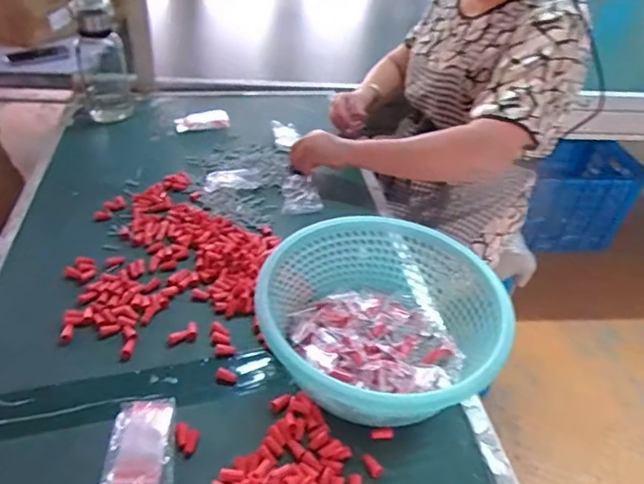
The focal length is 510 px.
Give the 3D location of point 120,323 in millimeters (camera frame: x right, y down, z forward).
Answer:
(-251, 101, 631)

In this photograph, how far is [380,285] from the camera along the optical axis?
0.720m

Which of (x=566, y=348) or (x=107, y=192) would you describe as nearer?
(x=107, y=192)

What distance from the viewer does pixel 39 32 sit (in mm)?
1336

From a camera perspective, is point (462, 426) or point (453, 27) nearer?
point (462, 426)

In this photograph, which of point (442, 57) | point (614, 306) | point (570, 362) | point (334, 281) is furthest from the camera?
point (614, 306)

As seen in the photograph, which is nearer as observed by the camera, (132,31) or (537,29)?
(537,29)

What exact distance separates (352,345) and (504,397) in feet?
3.777

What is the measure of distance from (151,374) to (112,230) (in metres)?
0.289

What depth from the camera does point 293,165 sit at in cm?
92.1

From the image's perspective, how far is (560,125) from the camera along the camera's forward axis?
96.4 centimetres

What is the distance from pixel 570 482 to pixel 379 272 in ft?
3.440

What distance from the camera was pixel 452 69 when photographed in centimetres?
94.6

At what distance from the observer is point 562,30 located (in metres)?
0.831

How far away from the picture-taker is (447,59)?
3.179ft

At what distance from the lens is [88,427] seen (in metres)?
0.522

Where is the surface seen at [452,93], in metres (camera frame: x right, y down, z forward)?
(0.239, -0.271, 0.954)

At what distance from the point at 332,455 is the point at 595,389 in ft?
4.706

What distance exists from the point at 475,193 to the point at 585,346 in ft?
3.485

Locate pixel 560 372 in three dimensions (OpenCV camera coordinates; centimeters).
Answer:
(76.3, 41.8, 168.4)

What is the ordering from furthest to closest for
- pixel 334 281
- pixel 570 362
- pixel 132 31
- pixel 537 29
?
pixel 570 362, pixel 132 31, pixel 537 29, pixel 334 281

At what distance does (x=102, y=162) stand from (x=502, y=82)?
0.707m

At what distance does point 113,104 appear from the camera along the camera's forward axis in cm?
106.9
